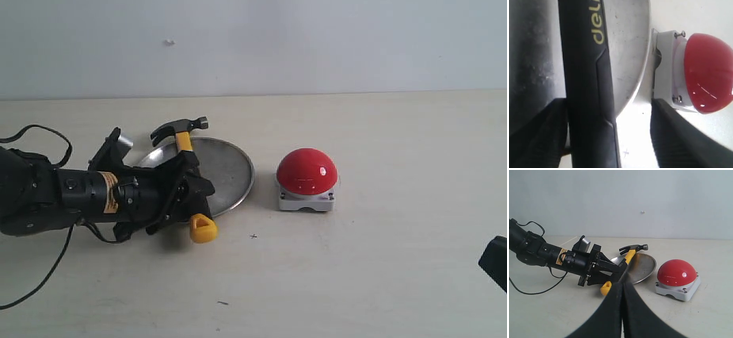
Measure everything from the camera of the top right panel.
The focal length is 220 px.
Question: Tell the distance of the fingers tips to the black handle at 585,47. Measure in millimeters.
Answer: 41 mm

